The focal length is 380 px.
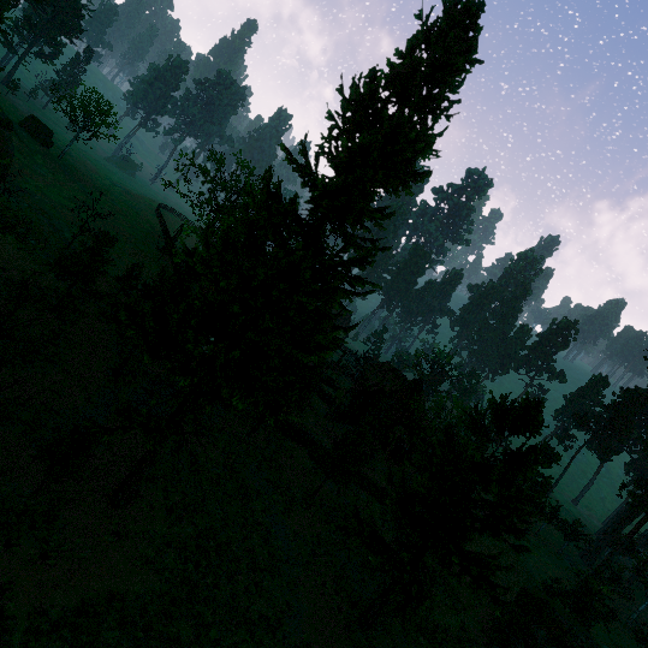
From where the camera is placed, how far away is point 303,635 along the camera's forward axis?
704 inches

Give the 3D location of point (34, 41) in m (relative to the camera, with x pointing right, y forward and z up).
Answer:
(-52.90, 70.58, 52.18)

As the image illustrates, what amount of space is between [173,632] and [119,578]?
2845 millimetres

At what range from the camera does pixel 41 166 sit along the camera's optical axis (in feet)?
146

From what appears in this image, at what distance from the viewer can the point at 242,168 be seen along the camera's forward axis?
4647cm

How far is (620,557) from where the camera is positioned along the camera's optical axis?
2321 inches

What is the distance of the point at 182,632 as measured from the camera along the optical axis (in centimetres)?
1536

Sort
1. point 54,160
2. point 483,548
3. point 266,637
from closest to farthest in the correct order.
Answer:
point 266,637
point 483,548
point 54,160

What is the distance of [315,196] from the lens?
13328 millimetres

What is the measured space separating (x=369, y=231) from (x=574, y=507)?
8501 cm

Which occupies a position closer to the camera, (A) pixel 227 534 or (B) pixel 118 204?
(A) pixel 227 534

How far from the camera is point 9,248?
27.1 m

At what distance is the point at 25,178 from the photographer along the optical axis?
127 ft

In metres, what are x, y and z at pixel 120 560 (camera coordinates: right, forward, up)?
(-7.97, 16.16, -9.25)

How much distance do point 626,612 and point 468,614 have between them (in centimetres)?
3786

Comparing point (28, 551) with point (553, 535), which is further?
point (553, 535)

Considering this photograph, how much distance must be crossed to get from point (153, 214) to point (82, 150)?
77.8 ft

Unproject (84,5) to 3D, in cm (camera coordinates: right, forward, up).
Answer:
(-4406, 7037, 5929)

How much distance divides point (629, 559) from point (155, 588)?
267 feet

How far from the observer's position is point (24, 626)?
12.6 metres

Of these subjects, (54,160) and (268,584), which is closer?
(268,584)

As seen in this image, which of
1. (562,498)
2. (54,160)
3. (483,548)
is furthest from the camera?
(562,498)

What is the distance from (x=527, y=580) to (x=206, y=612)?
34.1 m
